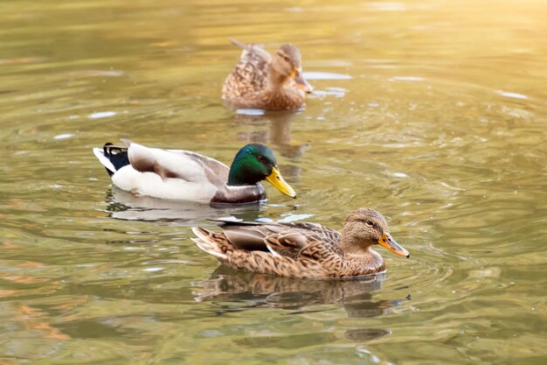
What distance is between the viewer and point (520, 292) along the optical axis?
8.02 meters

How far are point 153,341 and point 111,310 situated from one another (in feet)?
2.17

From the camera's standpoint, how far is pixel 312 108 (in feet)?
48.4

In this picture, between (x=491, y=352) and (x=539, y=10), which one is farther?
(x=539, y=10)

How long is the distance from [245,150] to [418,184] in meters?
1.63

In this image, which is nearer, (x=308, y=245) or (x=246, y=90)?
(x=308, y=245)

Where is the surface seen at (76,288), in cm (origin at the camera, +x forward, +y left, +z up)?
(823, 137, -74)

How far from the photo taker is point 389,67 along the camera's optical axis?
16.8 m

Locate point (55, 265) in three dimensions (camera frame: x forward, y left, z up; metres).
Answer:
(8.74, 1.61, -0.61)

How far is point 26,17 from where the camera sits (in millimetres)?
21781

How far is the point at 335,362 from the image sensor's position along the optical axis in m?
6.88

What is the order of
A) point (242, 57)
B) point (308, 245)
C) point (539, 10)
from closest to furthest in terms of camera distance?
1. point (308, 245)
2. point (242, 57)
3. point (539, 10)

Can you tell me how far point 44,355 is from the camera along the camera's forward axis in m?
7.07

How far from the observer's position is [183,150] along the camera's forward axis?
39.9ft

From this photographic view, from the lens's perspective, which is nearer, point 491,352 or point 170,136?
point 491,352

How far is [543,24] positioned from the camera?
20.2m

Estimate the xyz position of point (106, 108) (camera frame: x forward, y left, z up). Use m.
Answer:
(14.54, 2.06, 0.90)

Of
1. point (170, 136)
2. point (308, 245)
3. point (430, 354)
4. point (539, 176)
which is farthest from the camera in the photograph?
point (170, 136)

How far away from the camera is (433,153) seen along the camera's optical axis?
1200 cm

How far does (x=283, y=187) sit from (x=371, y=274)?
2221 mm

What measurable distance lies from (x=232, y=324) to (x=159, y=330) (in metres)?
0.47

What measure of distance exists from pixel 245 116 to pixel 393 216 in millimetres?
5126

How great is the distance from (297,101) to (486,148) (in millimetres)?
3519
